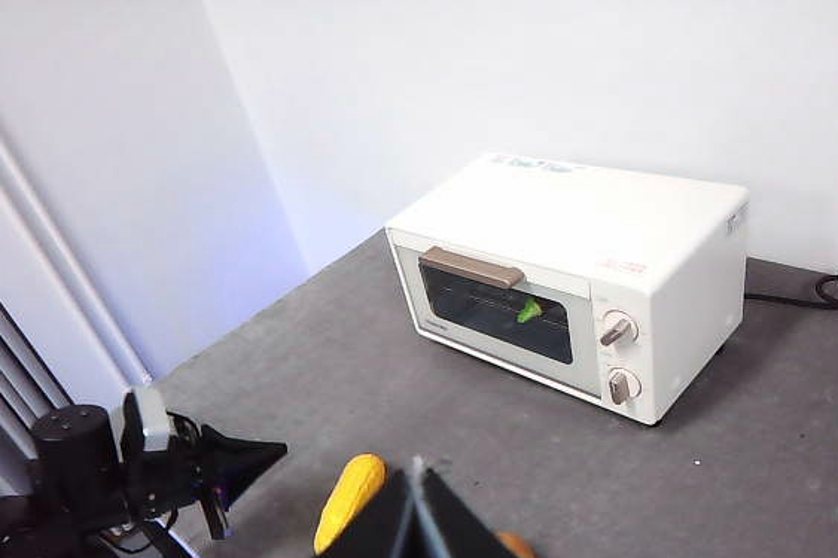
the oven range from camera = 0.712 m.
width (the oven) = 0.271 m.
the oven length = 0.415 m.
